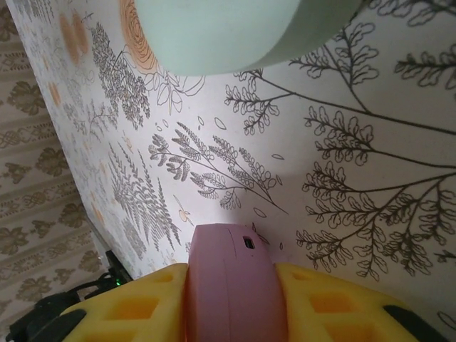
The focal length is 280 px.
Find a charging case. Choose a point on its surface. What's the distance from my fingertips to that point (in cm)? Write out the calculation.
Where the fingertips would meet: pixel (233, 276), depth ≈ 9.3 cm
Charging case: pixel (231, 285), depth ≈ 7.4 cm
Ahead = object depth − fingertip depth = 7.4 − 9.3 = -1.9 cm
Right of the fingertips ≈ -0.1 cm
Down from the fingertips ≈ -0.5 cm
Total distance = √(ahead² + right² + down²) = √((-1.9)² + (-0.1)² + (-0.5)²) = 2.0 cm
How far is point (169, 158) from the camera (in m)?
0.156
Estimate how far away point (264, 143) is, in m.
0.091
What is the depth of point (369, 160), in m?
0.065
